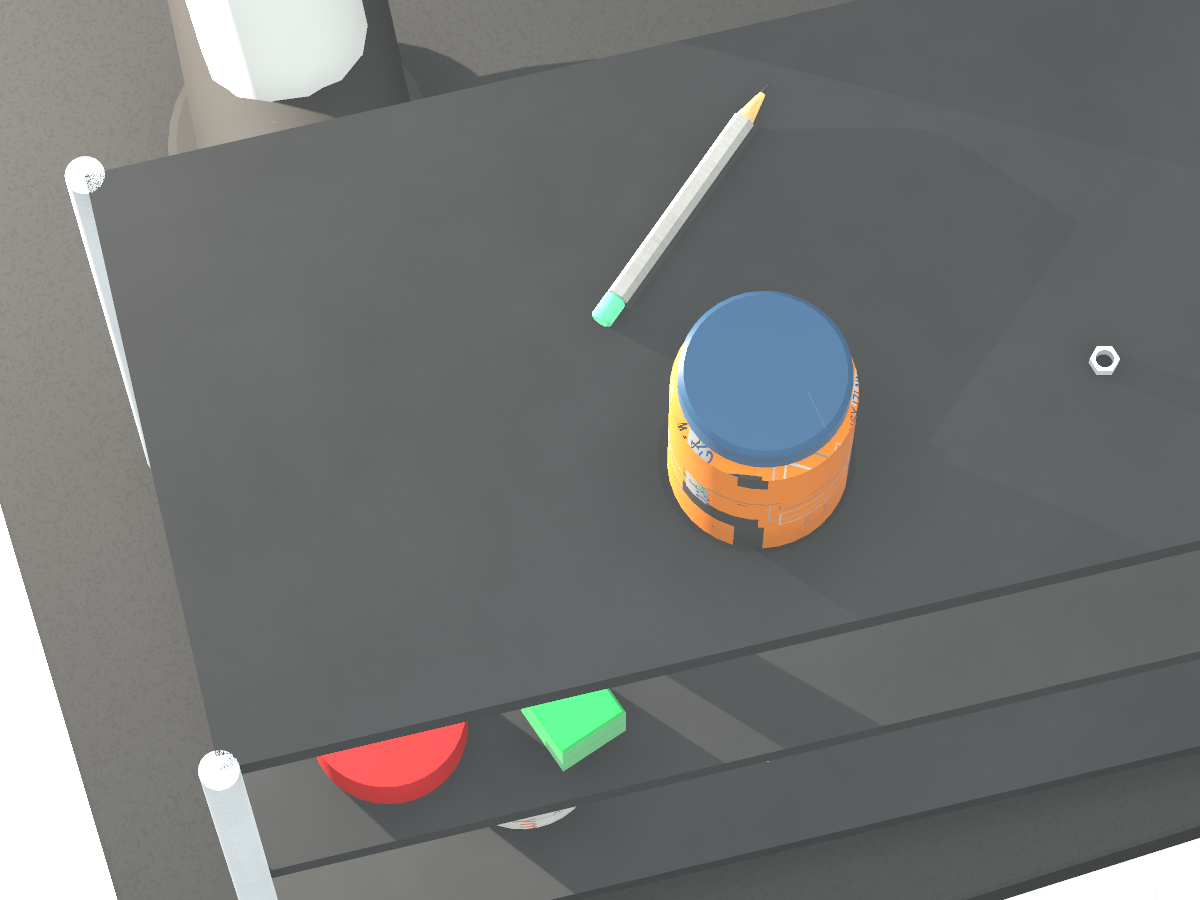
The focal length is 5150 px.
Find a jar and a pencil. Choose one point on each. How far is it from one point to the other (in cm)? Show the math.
Jar: at (761, 419), depth ≈ 176.8 cm
Pencil: at (677, 212), depth ≈ 189.8 cm
Gap in the image plane ≈ 8.2 cm
Depth gap = 189.8 - 176.8 = 13.0 cm
Distance = √(gap in the image plane² + depth gap²) = √(8.2² + 13.0²) = 15.4 cm
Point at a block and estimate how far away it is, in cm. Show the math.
Location: (577, 724)
Edge pixels: (542, 740), (612, 694)
Span in the image = √((612 - 542)² + (740 - 694)²) = 84 px
Physical span ≈ 3.2 cm
Depth = focal length · physical span / span in the image = 5150 · 3.2 / 84 = 196.2 cm
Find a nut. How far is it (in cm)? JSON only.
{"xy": [1108, 352], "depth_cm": 188.5}
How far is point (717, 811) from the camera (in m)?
2.181
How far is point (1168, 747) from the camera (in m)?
2.189
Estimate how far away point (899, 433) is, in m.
1.880
